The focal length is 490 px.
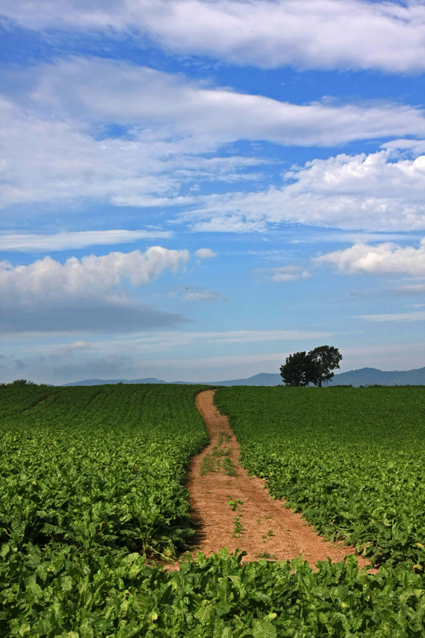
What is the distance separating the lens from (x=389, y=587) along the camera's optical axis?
6.50m

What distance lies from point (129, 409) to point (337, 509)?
4755cm

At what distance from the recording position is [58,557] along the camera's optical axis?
25.8ft

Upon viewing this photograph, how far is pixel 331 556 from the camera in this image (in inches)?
406

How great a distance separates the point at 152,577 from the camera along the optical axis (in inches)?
273

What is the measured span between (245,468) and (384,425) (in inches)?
1110

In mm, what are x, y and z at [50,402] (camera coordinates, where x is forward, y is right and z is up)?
(65188, -21768, -11156)

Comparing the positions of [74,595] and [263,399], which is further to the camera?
[263,399]

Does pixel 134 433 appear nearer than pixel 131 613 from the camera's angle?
No

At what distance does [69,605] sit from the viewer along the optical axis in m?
6.11

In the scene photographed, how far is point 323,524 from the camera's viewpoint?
1195cm

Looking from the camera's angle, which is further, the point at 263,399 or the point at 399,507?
the point at 263,399

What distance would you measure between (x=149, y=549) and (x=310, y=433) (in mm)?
29227

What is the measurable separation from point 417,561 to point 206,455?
1763 centimetres

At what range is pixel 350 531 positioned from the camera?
1111cm

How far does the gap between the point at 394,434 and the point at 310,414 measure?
13.2 meters

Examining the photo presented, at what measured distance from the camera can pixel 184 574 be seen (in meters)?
6.86

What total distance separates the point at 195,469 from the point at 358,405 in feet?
137

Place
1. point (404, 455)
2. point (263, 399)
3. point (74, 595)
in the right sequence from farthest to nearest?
point (263, 399), point (404, 455), point (74, 595)

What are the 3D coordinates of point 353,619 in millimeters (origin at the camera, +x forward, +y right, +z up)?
(5695, 1654, -3523)

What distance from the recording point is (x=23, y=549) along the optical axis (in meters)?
9.18

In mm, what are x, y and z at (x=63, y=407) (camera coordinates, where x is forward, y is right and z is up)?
(59062, -18133, -10789)

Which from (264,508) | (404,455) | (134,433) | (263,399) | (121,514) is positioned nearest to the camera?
(121,514)
